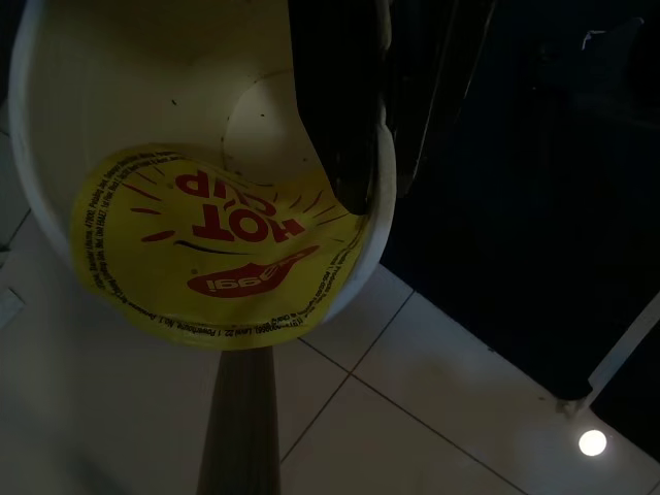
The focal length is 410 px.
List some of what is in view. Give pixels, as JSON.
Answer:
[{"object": "cream noodle cup", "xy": [196, 187]}]

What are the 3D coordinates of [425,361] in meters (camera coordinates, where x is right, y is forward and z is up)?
(0.165, 0.708, -0.185)

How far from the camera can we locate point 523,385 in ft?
2.329

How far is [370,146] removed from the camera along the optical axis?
72 mm

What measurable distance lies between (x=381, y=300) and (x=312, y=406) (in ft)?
0.736

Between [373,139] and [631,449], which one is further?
[631,449]

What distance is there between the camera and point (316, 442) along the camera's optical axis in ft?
2.396

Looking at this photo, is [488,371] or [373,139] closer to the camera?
[373,139]

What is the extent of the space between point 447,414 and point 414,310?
0.198 meters

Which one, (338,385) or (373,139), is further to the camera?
(338,385)

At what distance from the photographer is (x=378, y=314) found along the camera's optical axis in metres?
0.697

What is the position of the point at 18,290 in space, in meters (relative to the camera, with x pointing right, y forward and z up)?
(-0.540, 0.707, -0.063)

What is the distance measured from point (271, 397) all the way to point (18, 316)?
25.93 inches

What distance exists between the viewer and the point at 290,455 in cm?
73.4

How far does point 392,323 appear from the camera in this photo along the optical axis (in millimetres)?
699

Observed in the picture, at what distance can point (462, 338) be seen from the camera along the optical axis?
0.700 metres

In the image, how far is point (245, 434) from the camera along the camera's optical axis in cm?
25.6

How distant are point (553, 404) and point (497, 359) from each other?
0.132 m
